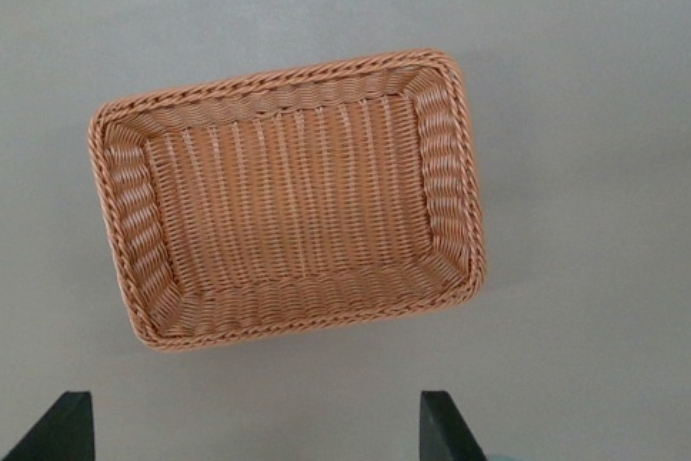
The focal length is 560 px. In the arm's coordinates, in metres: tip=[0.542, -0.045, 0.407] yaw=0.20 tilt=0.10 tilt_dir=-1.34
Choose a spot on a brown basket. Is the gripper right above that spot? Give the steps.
Brown basket: pixel (299, 199)
Spot straight below the gripper: (281, 181)
Gap right in the picture ~ 0.018 m
Gap up in the picture ~ -0.018 m
Picture right, in the arm's axes = (cos(yaw), sin(yaw)) = (cos(0.20), sin(0.20)) = (0.980, 0.199)
Picture up, in the arm's axes = (-sin(yaw), cos(yaw)) = (-0.199, 0.980)
Move = gap right * picture right + gap up * picture up = 0.018 * (0.980, 0.199) + (-0.018) * (-0.199, 0.980) = (0.021, -0.014) m
Target = tip + move = (0.542, -0.045) + (0.021, -0.014) = (0.563, -0.059) m
Length of the move = sqrt(0.021**2 + (-0.014)**2) = 0.025 m
Lined up (within 0.02 m)? 0.025 >= 0.02, so no
